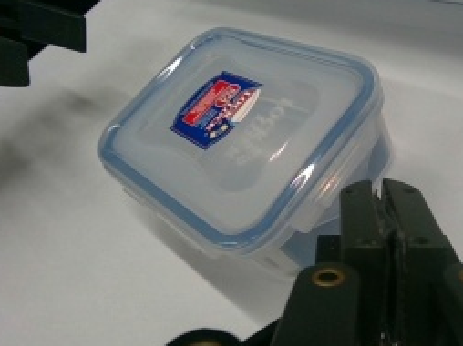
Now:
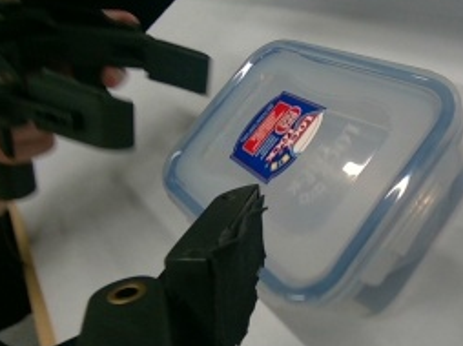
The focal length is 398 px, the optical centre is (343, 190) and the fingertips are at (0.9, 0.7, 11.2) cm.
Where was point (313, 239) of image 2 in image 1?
[247, 194]
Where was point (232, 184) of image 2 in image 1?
[171, 152]
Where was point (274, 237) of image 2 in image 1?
[210, 193]
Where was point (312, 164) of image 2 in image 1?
[249, 132]
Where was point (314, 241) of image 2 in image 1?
[247, 196]
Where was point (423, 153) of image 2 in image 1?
[346, 120]
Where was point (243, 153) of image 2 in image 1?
[183, 125]
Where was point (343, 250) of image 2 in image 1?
[273, 202]
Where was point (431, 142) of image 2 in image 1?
[352, 112]
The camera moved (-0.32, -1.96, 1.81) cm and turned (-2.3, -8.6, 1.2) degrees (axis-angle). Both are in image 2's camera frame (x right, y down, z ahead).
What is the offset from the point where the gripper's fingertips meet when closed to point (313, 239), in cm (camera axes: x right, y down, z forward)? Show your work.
Match in image 1: (247, 194)
Lens distortion: small
With the camera's turn undone = (247, 194) rotated by (2.3, 8.6, -1.2) degrees = (308, 179)
Disparity in y = 179 − 239 = -60 px
Pixels from centre = 179 − 190 = -11 px
Depth = (focal length × move down − pixels from centre × move ahead) ÷ disparity = (398 × (-1.96) − (-11) × 1.81) ÷ (-60) = (-780.08 − (-19.91)) ÷ (-60) = -760.17 ÷ (-60) = 12.7 cm
Right of the camera = (x − centre x) × depth ÷ focal length = (313 − 343) × 12.7 ÷ 398 = -1.0 cm
Down from the camera = (y − centre y) × depth ÷ focal length = (239 − 190) × 12.7 ÷ 398 = 1.6 cm
Offset = (right, down, depth) − fingertips = (-1.0, 1.6, 12.7) − (0.9, 0.7, 11.2) = (-1.9, 0.9, 1.5) cm
Between the fingers? maybe
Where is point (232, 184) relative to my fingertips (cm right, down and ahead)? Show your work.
Match in image 1: (171, 152)
Lens distortion: small
With the camera's turn undone = (171, 152) rotated by (2.3, 8.6, -1.2) degrees = (237, 141)
Disparity in y = 141 − 184 = -43 px
Pixels from centre = 141 − 190 = -49 px
Depth = (focal length × move down − pixels from centre × move ahead) ÷ disparity = (398 × (-1.96) − (-49) × 1.81) ÷ (-43) = (-780.08 − (-88.69)) ÷ (-43) = -691.39 ÷ (-43) = 16.1 cm
Right of the camera = (x − centre x) × depth ÷ focal length = (232 − 343) × 16.1 ÷ 398 = -4.5 cm
Down from the camera = (y − centre y) × depth ÷ focal length = (184 − 190) × 16.1 ÷ 398 = -0.2 cm
Offset = (right, down, depth) − fingertips = (-4.5, -0.2, 16.1) − (0.9, 0.7, 11.2) = (-5.4, -0.9, 4.9) cm
Between the fingers? no
